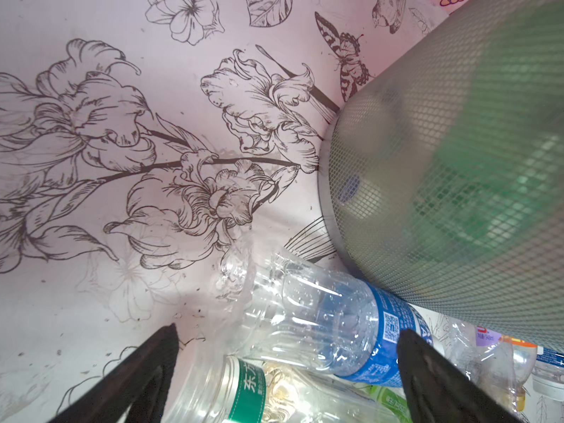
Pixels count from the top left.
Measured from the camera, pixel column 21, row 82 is 13.4 cm away.
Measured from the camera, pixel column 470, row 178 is 10.8 cm away.
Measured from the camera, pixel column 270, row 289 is 18.8 cm away.
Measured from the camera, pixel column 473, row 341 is 26.0 cm away.
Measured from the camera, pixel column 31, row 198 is 13.2 cm away.
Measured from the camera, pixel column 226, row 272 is 17.4 cm away.
